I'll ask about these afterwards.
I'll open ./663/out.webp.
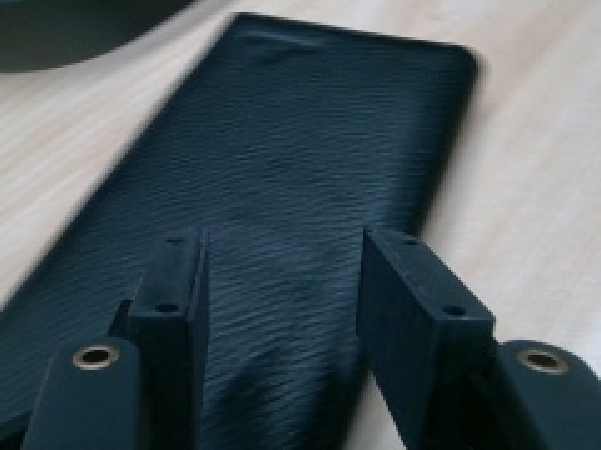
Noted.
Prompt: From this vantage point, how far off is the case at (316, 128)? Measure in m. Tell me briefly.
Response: About 0.172 m from the camera.

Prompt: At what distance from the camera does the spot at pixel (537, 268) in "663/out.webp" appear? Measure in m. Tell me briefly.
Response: Depth: 0.160 m.

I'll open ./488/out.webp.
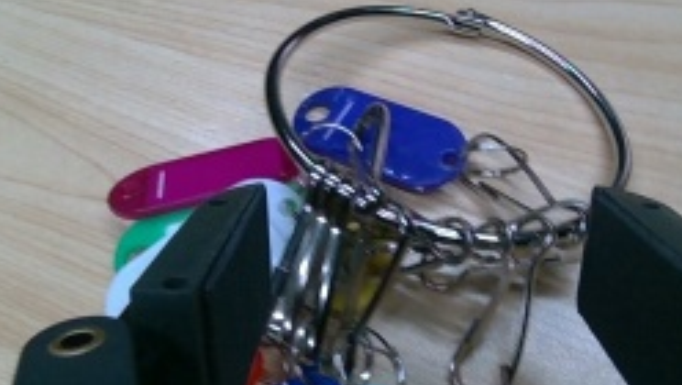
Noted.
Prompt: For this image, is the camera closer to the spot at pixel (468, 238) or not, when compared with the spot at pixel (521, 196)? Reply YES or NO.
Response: YES

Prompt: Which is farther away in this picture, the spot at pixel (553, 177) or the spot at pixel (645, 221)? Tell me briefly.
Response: The spot at pixel (553, 177) is farther.

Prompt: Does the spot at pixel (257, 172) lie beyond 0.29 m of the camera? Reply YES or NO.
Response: NO

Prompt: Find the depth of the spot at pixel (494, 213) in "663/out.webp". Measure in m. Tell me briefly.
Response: Roughly 0.172 m from the viewpoint.

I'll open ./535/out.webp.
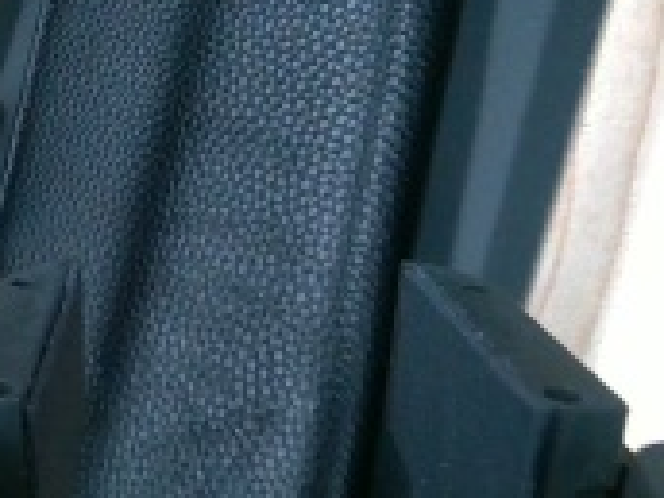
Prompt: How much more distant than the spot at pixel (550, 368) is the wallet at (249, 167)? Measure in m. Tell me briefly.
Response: My estimate is 0.089 m.

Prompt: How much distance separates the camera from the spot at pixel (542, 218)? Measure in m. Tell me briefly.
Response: 0.175 m or so.

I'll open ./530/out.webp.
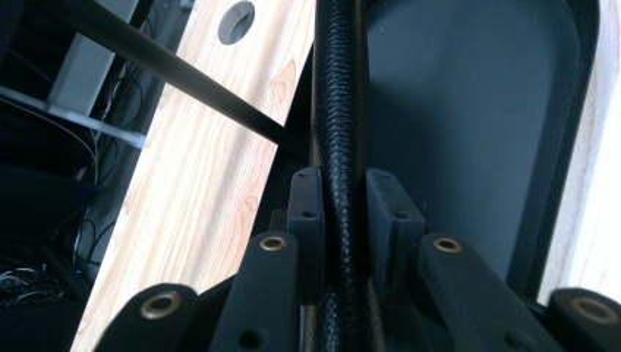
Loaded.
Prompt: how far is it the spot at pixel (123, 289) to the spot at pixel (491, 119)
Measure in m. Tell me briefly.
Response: Best guess: 0.343 m.

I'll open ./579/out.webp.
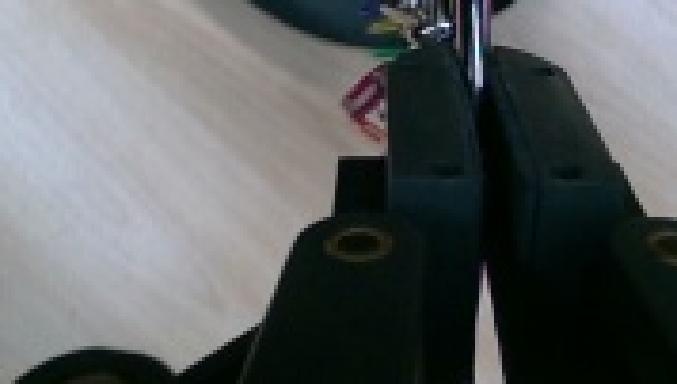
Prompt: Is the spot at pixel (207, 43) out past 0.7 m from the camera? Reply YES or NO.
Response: NO

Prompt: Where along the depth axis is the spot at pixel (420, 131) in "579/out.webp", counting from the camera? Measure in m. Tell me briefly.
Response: Close to 0.088 m.

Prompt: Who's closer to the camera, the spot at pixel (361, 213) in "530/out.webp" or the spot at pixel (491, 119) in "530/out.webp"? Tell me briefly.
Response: The spot at pixel (361, 213) in "530/out.webp".

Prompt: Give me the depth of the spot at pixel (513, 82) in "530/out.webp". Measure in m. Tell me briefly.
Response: Depth: 0.179 m.

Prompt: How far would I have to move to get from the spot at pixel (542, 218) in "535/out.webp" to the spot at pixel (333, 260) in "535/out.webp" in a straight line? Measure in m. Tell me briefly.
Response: It's about 0.042 m.

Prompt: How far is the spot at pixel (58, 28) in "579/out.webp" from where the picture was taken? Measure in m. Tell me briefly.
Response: It's about 0.314 m away.

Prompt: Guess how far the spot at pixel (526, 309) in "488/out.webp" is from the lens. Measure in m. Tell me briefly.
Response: About 0.115 m.

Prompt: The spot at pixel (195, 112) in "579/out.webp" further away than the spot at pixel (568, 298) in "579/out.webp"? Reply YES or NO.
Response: YES

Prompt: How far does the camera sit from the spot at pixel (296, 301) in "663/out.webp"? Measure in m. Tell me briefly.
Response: Roughly 0.136 m.

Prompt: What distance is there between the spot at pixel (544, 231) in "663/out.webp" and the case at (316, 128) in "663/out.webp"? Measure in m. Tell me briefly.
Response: approx 0.073 m

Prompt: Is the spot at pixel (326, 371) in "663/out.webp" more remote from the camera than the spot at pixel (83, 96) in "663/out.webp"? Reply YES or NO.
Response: NO

